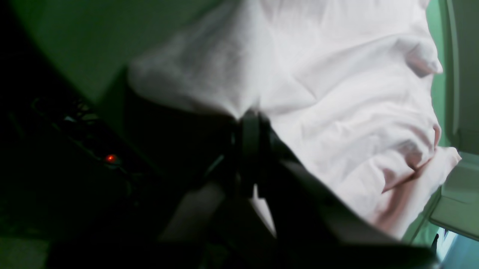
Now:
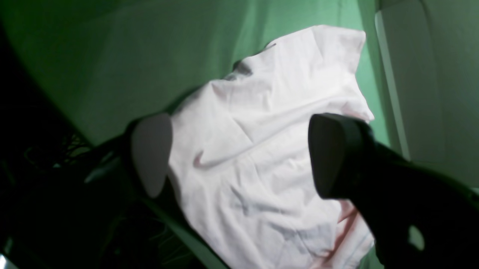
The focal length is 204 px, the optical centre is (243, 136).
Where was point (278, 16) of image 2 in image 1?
out of view
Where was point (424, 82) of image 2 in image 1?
out of view
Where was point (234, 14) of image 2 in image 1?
out of view
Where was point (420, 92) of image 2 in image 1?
out of view
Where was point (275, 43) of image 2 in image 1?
out of view
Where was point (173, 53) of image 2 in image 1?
out of view
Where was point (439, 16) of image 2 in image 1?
out of view
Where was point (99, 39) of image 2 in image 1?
out of view
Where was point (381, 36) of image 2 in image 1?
out of view
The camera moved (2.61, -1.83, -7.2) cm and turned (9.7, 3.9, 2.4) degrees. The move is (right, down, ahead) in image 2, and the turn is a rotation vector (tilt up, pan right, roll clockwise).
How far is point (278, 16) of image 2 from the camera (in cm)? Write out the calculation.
Match in image 1: out of view, so can't triangulate
Estimated depth: about 34.9 cm
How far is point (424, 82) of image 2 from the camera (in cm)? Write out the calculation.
Match in image 1: out of view, so can't triangulate
Estimated depth: about 61.7 cm
